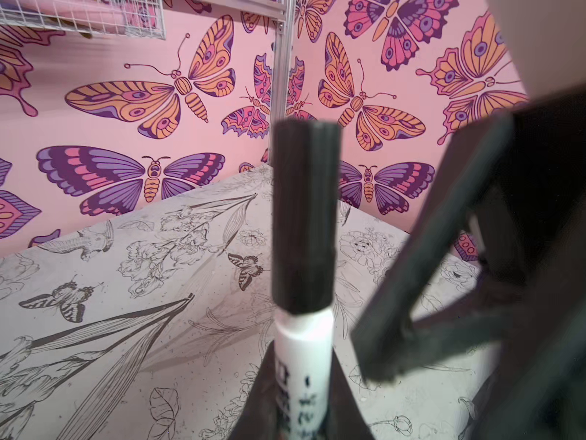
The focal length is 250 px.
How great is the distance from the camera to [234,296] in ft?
1.347

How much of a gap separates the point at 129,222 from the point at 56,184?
4.96 inches

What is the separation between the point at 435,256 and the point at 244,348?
0.339m

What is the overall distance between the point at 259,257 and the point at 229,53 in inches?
18.47

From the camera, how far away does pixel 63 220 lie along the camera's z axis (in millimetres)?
476

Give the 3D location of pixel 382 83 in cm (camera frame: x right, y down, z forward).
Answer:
(21.2, -30.1, 57.0)

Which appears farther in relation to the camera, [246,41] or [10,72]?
[246,41]

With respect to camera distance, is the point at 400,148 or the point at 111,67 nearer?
the point at 111,67

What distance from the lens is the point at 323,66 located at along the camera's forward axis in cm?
64.9

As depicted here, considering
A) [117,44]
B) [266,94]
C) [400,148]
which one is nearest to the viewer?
[117,44]

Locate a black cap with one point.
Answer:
[304, 217]

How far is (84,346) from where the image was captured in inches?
12.83

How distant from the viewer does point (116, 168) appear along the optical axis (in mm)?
511

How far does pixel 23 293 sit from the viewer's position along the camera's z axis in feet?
1.222

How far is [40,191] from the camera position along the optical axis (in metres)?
0.435

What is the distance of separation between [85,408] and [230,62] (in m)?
0.653

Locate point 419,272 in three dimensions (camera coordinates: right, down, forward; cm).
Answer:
(3.2, 1.2, 6.2)

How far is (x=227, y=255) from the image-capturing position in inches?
19.03
